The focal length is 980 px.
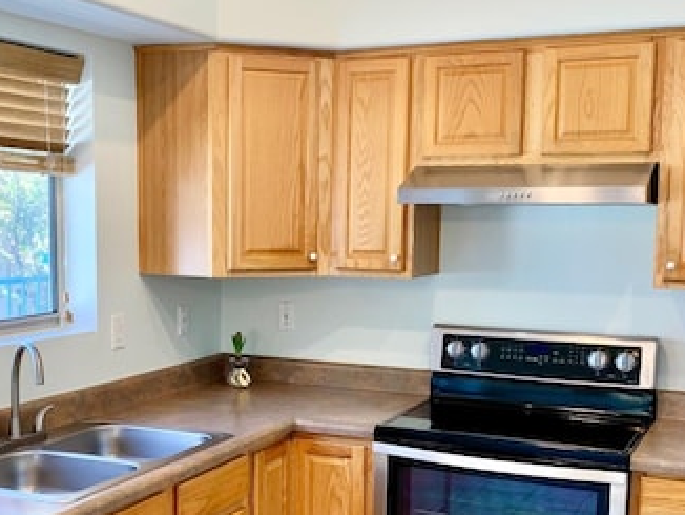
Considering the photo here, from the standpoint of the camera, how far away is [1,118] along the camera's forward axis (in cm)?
280

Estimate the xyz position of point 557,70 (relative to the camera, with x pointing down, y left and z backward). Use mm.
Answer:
(-576, -665, -3161)

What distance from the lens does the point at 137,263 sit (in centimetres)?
339

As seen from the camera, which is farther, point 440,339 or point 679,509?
point 440,339

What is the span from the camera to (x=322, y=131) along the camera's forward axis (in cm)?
344

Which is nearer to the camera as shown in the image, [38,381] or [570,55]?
[38,381]

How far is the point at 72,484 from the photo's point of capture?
104 inches

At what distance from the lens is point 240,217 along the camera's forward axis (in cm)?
331

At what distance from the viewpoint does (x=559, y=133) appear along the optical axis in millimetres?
3167

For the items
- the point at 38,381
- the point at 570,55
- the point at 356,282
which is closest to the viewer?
the point at 38,381

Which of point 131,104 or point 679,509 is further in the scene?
point 131,104

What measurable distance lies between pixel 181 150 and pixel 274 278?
2.39 feet

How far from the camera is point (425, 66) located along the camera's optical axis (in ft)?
10.9

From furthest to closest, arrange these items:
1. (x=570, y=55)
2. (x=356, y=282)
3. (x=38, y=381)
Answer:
(x=356, y=282)
(x=570, y=55)
(x=38, y=381)

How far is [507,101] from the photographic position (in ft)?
10.6

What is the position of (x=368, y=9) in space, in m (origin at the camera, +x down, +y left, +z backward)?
(-0.81, -0.08, -3.33)

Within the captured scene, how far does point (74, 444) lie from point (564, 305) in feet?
5.65

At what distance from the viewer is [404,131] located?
3.36m

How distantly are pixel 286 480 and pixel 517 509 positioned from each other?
753mm

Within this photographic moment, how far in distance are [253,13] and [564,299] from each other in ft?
4.69

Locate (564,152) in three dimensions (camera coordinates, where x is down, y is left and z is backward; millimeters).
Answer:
(-323, -688, -3157)

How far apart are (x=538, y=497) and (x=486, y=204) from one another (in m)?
1.04

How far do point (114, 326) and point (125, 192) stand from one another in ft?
1.50
